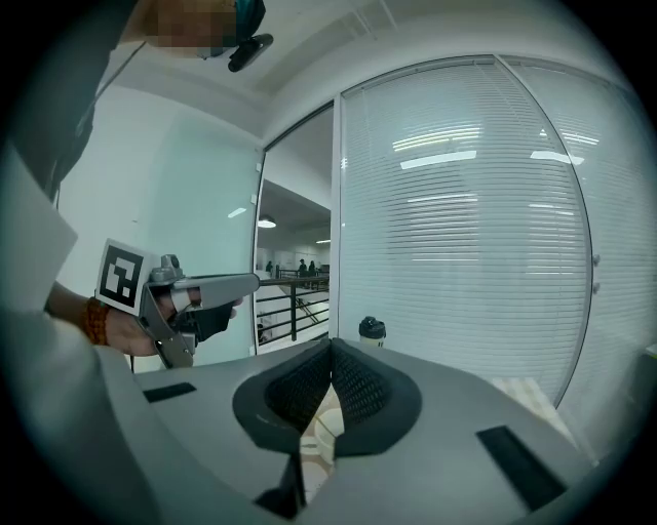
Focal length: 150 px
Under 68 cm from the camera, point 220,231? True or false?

False

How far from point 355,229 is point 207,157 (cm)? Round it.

131

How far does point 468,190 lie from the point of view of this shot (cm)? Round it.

42

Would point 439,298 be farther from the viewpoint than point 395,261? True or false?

False

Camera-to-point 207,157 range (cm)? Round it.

91

